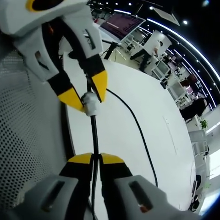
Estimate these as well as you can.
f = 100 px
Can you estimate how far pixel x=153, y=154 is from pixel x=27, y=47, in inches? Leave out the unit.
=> 18.7
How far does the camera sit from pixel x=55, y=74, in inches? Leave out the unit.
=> 3.3
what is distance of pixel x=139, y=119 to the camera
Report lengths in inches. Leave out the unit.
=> 16.5
